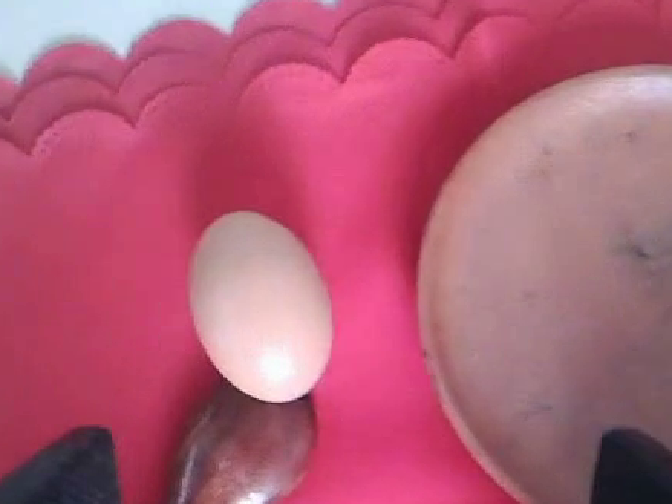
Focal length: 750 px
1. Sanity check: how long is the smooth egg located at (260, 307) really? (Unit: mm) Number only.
59
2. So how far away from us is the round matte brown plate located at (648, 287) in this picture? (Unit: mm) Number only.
242
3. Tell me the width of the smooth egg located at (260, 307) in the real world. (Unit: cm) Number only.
4.1
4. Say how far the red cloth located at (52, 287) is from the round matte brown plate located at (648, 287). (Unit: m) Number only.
0.195
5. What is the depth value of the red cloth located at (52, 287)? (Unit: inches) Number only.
10.0
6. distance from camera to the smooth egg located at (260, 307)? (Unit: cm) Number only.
21.3
